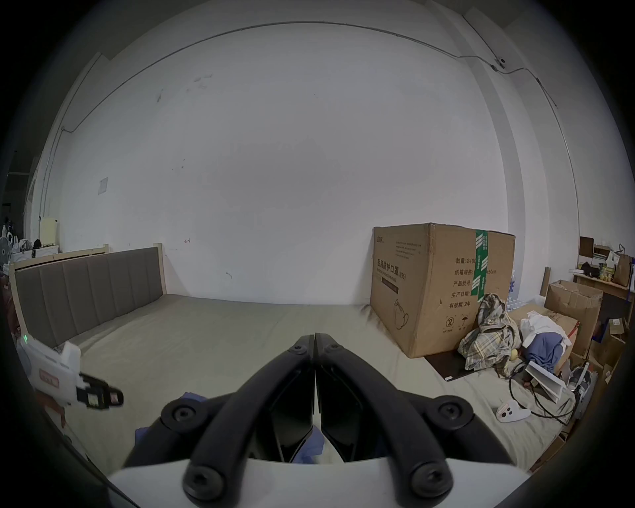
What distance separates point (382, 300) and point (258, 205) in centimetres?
91.3

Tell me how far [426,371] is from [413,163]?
3.970 ft

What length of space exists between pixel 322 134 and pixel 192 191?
959mm

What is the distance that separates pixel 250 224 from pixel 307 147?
60.8 centimetres

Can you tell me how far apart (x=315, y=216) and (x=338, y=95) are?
0.924m

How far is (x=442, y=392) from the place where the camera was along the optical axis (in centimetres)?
38.0

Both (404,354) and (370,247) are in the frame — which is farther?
(370,247)

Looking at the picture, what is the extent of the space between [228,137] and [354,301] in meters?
1.411

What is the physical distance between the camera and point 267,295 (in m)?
1.165

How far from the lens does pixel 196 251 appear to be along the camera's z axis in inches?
44.27

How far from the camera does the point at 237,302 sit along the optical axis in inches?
43.98

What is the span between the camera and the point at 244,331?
0.768m

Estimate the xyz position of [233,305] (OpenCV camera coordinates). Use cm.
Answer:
(-52.2, 31.4, 106.9)

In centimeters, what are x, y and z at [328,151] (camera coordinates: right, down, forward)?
(6.6, -64.6, 107.2)

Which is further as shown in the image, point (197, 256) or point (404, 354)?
point (197, 256)

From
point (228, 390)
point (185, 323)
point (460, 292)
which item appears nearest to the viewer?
point (228, 390)

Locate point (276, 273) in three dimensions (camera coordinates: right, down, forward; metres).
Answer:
(-0.258, 0.119, 1.151)

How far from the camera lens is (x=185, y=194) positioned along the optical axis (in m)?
1.077

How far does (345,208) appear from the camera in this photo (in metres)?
1.116

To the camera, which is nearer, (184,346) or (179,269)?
(184,346)

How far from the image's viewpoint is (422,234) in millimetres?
583

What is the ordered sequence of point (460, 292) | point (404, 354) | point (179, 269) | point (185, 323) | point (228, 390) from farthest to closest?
1. point (179, 269)
2. point (185, 323)
3. point (404, 354)
4. point (460, 292)
5. point (228, 390)

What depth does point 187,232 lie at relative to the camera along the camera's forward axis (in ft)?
3.635
